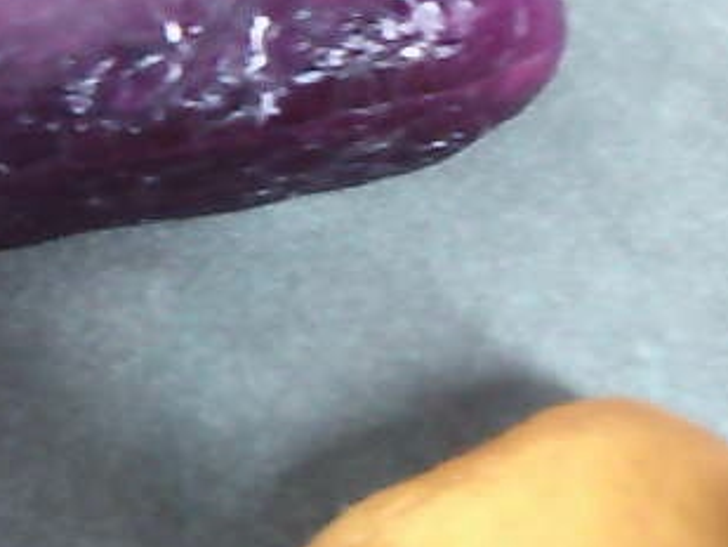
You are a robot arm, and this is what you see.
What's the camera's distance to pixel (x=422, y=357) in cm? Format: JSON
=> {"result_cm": 19.2}
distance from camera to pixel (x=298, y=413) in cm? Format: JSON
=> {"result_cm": 18.9}
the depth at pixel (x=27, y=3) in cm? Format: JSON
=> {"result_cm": 18.2}
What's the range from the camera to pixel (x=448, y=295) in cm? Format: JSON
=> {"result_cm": 19.6}
